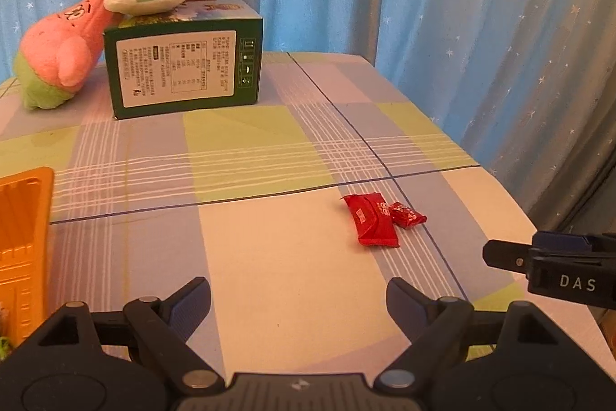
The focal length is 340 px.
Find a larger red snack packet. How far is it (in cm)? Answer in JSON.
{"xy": [369, 209], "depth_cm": 31.1}
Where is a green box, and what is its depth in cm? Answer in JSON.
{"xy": [194, 56], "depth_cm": 38.0}
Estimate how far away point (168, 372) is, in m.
0.060
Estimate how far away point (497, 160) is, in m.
0.983
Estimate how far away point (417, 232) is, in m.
0.328
